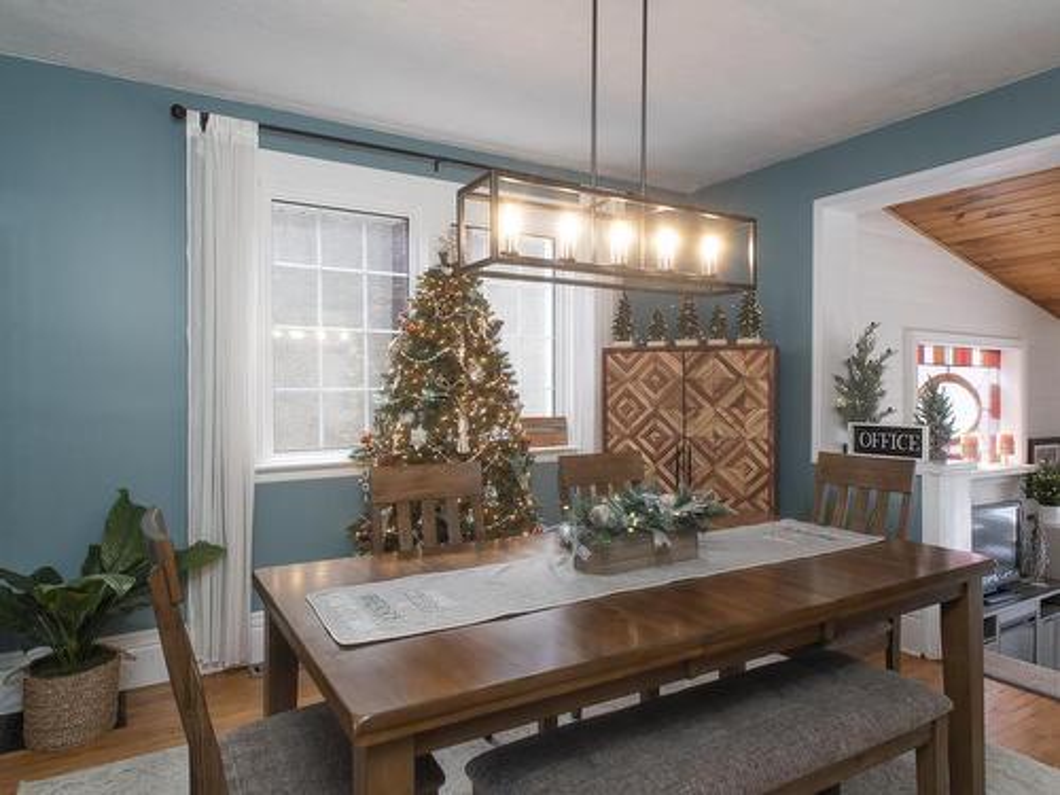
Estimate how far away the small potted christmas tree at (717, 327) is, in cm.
402.7
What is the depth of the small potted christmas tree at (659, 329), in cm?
419.5
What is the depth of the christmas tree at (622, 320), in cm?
427.3
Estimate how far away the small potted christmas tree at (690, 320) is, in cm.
410.5
